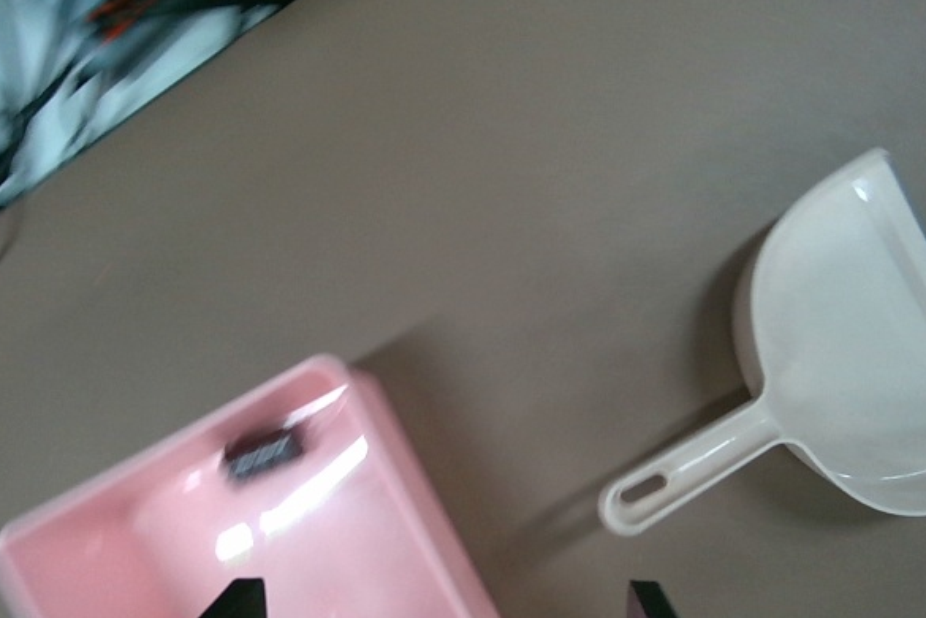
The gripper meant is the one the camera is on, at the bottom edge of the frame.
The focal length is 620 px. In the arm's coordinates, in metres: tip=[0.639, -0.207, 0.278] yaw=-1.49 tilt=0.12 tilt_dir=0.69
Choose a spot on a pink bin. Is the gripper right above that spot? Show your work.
Pink bin: at (106, 571)
Going straight down, the gripper lands at: (499, 474)
Gap right in the picture ≈ -0.276 m
Gap up in the picture ≈ -0.062 m
Picture right, in the arm's axes = (cos(yaw), sin(yaw)) = (cos(-1.49), sin(-1.49)) = (0.081, -0.997)
Picture up, in the arm's axes = (-sin(yaw), cos(yaw)) = (0.997, 0.081)
Move = gap right · picture right + gap up · picture up = -0.276 · (0.081, -0.997) + (-0.062) · (0.997, 0.081) = (-0.084, 0.270) m
Goal = tip + move = (0.639, -0.207) + (-0.084, 0.270) = (0.555, 0.063) m
Distance to move = √((-0.084)² + 0.270²) = 0.283 m
Lined up (within 0.02 m)? 0.283 ≥ 0.02, so no
